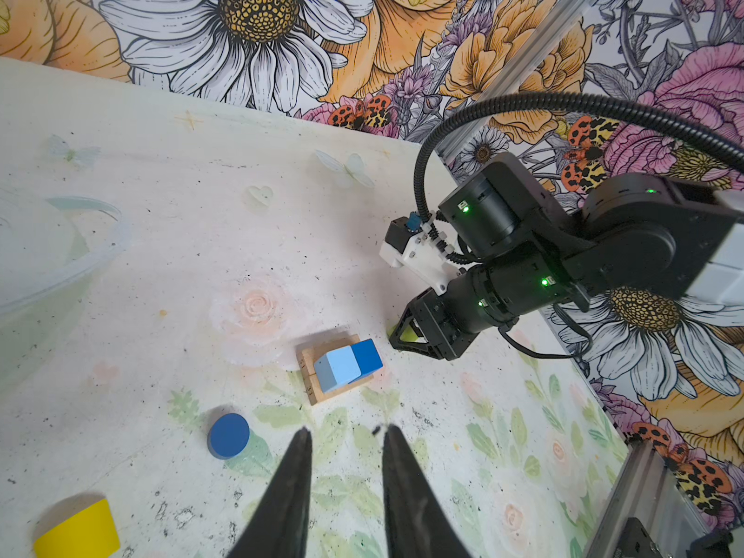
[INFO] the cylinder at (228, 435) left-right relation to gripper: left
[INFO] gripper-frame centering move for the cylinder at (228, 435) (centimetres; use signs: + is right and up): [-9, -13]
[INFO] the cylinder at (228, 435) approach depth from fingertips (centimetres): 11
